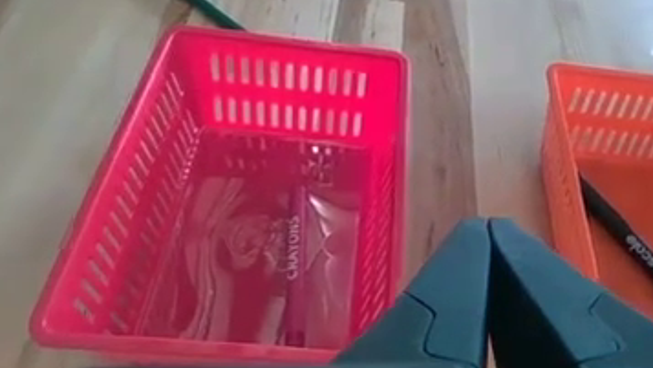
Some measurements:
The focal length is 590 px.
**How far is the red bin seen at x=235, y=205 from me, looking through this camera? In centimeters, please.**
29.4 centimeters

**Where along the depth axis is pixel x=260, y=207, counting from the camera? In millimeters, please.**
293 millimeters

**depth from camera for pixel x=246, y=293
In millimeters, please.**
267 millimeters

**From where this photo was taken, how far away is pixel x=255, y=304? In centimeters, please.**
26.4 centimeters

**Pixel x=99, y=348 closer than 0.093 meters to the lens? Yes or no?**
No

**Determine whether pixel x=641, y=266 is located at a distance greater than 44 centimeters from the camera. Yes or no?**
No

